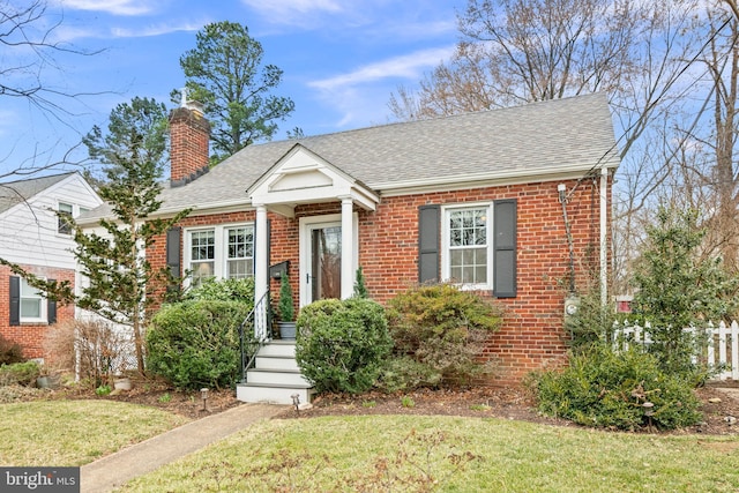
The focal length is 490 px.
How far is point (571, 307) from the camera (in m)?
7.303
